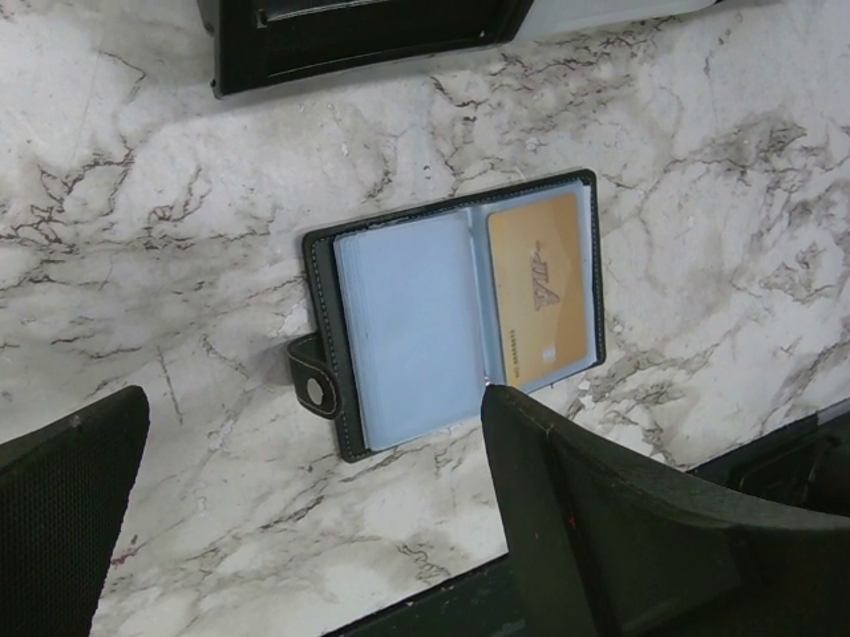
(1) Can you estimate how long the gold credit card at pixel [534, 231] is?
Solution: 8.5cm
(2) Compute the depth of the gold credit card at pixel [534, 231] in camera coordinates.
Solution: 26.7cm
